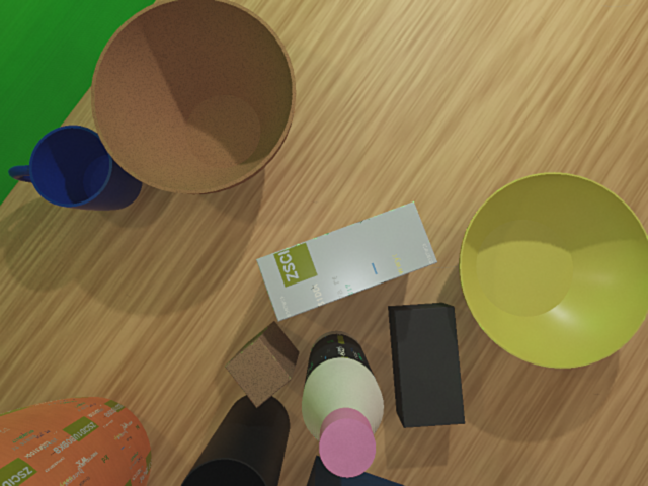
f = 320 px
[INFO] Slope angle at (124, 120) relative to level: 66°
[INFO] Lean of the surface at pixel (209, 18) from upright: 19°
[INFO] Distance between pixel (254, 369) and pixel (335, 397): 3.3 inches
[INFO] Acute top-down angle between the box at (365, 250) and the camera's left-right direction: 20°
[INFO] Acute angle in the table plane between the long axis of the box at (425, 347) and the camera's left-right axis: 86°
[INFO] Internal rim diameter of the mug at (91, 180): 2.7 inches
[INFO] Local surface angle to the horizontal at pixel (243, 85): 52°
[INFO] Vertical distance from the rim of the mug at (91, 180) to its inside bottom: 2.1 inches
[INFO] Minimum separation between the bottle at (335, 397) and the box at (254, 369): 0.4 inches
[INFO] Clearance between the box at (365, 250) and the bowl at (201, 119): 2.5 inches
